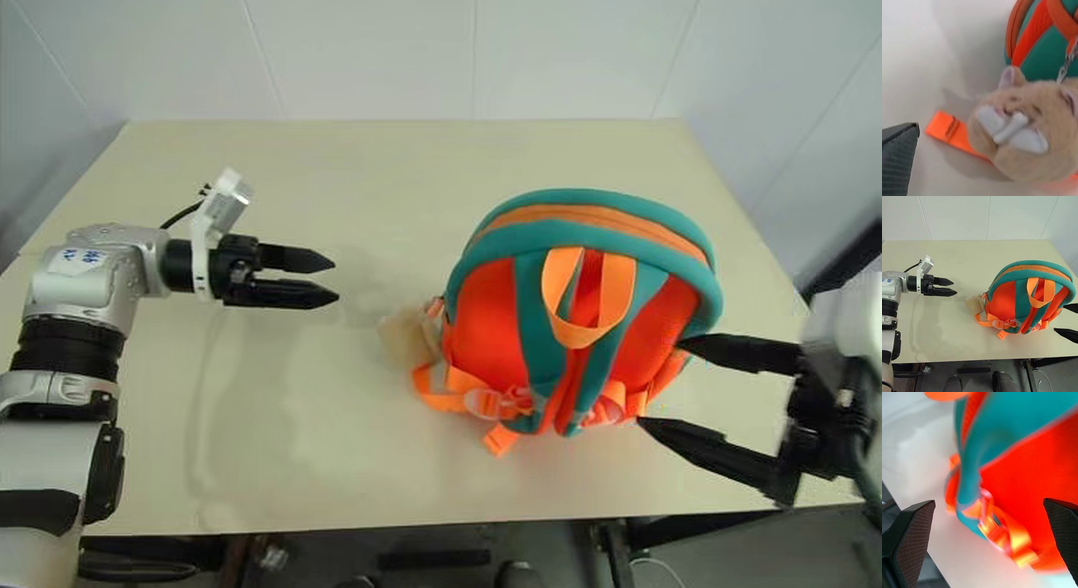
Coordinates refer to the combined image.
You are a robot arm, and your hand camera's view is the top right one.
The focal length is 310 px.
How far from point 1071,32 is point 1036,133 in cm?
6.0

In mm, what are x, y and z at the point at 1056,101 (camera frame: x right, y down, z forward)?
(39, 2, 154)

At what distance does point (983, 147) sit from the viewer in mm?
169

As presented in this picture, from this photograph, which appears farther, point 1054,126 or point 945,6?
point 945,6

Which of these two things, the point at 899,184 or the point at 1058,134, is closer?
the point at 899,184

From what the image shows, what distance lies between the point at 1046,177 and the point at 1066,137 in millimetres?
29

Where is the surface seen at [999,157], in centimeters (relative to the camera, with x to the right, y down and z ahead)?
(1.1, 3.2, 16.3)

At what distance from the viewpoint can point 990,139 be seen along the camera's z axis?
16.5 centimetres

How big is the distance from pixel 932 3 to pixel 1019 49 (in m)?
0.115

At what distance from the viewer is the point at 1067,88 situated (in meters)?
0.158

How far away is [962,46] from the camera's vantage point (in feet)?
0.848

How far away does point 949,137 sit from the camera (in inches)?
7.73

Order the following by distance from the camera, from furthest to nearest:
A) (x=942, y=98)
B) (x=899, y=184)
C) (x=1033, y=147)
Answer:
(x=942, y=98) → (x=1033, y=147) → (x=899, y=184)

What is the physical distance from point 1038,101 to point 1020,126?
0.051 ft

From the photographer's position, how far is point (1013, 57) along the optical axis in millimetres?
215

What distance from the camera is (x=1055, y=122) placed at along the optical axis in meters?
0.152

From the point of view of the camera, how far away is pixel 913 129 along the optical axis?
0.102 metres
